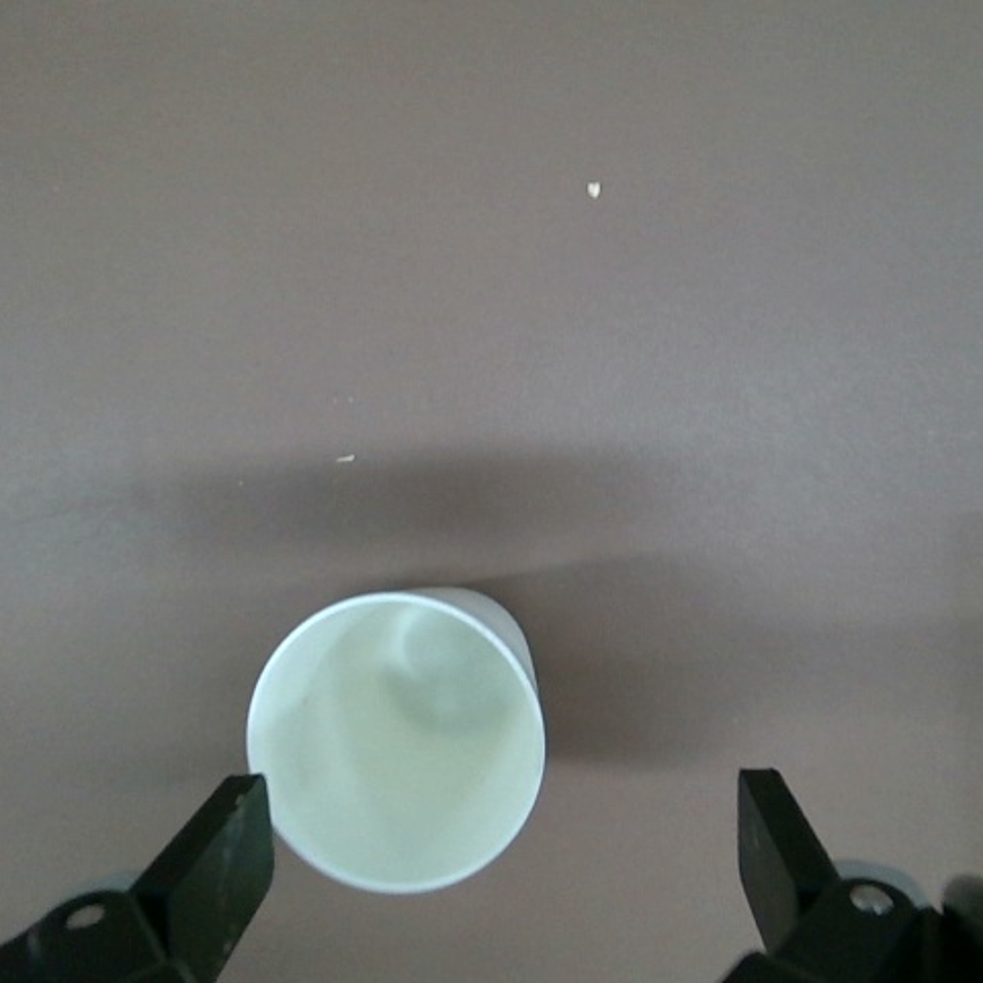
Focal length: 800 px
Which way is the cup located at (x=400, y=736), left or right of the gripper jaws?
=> left
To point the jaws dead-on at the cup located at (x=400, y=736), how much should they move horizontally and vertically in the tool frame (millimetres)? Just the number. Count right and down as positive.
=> [-40, 31]
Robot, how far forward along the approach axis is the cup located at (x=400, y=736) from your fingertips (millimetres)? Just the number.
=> 96
